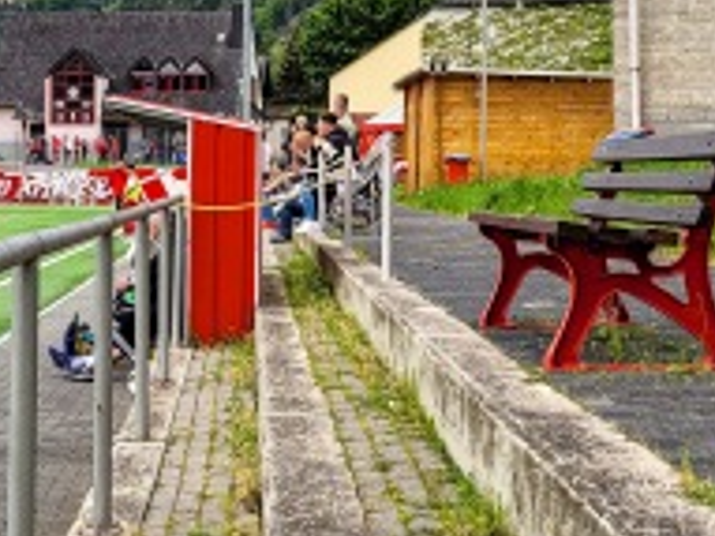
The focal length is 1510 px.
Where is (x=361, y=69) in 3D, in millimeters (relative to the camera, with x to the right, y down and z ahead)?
(135, -9288, 70620)

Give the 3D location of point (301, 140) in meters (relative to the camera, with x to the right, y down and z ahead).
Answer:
(-0.82, -1.83, 21.69)

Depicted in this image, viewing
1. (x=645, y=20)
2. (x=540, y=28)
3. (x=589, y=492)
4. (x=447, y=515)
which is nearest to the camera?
(x=589, y=492)

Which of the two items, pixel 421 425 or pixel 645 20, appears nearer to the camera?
pixel 421 425

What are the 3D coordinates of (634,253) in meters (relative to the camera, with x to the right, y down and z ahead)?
(1.13, -0.07, 6.43)

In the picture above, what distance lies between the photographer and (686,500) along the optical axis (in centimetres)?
367

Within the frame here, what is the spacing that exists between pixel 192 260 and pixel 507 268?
3.70 metres

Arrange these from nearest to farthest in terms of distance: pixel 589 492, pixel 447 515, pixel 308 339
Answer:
pixel 589 492 → pixel 447 515 → pixel 308 339

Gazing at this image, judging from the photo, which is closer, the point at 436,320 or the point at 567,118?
the point at 436,320

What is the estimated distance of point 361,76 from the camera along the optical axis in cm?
7033

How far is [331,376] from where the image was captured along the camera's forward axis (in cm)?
815

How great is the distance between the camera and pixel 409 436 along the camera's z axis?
6.32m

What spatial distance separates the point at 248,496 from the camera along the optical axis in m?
5.85

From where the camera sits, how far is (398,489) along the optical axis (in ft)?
17.4

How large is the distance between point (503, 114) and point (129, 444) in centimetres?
2923

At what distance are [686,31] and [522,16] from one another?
32182 millimetres

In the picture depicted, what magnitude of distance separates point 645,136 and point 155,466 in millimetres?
2726

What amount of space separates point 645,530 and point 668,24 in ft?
74.0

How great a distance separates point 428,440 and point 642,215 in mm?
1267

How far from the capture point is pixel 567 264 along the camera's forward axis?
6.34 m

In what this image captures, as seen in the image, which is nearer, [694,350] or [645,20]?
[694,350]

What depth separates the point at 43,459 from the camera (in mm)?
7355

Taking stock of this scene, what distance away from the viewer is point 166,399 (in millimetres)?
8513
